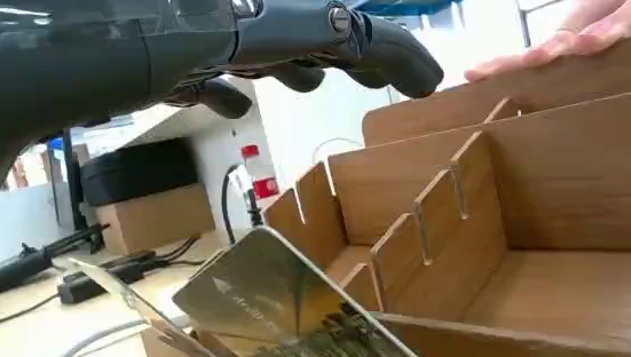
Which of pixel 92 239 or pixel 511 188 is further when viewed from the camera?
pixel 92 239

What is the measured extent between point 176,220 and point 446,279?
96.3cm

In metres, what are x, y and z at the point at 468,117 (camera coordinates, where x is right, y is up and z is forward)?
(0.069, 0.027, 0.223)

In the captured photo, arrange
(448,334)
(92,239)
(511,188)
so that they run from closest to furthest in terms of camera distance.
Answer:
(448,334)
(511,188)
(92,239)

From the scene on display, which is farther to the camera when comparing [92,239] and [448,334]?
[92,239]

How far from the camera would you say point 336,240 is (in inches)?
10.39

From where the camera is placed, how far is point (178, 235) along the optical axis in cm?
106.3

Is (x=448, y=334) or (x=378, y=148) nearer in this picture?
(x=448, y=334)

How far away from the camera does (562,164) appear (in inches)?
6.75

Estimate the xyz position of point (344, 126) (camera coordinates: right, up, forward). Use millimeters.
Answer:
(32, 59, 569)

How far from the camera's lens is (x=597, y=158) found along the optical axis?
0.162 metres

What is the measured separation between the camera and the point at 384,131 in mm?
265

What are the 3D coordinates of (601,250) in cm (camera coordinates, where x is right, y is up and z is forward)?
(9.9, -2.5, 16.9)

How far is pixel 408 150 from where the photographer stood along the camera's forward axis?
226mm

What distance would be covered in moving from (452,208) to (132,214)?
3.135 feet

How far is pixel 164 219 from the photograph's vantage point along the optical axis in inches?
41.60

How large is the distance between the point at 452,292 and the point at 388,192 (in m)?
0.075

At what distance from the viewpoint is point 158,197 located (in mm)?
1058

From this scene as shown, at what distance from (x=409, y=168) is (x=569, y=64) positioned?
0.077 metres

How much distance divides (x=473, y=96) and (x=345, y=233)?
9.8 centimetres

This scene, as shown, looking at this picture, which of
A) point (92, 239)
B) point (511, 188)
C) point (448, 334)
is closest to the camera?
point (448, 334)

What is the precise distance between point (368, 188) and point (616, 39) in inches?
4.79

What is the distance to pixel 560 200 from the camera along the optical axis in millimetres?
175
